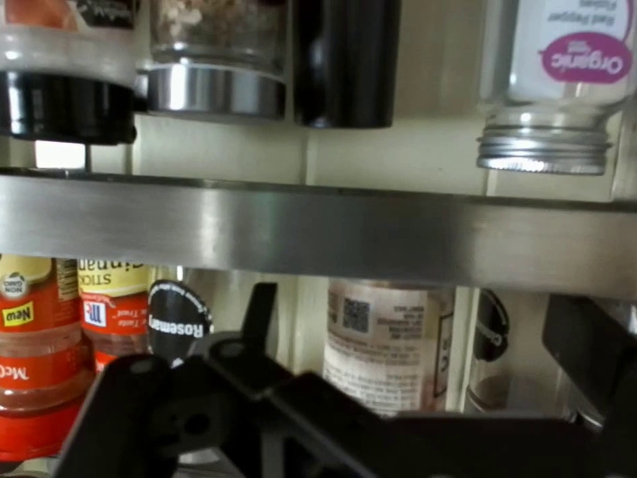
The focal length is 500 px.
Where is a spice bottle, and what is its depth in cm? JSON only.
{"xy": [383, 353], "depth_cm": 15.6}
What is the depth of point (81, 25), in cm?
15.1
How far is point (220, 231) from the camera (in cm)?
15.0
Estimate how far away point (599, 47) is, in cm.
15.0
